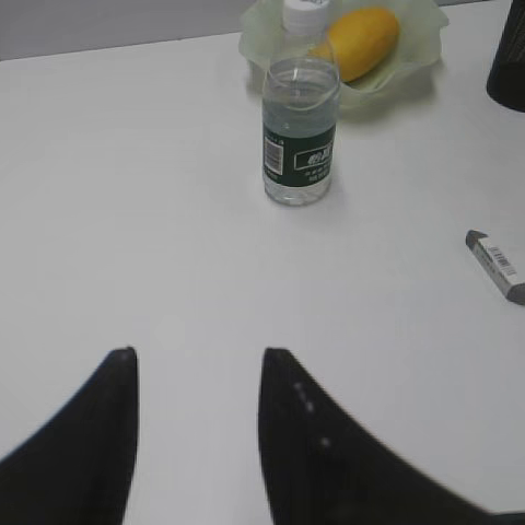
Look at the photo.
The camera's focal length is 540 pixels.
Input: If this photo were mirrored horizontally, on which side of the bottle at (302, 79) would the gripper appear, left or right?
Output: right
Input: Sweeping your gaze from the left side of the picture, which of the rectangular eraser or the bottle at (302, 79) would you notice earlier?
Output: the bottle
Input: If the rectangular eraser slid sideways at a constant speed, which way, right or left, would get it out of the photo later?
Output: left
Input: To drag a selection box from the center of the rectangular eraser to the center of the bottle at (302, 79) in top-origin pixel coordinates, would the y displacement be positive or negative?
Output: negative
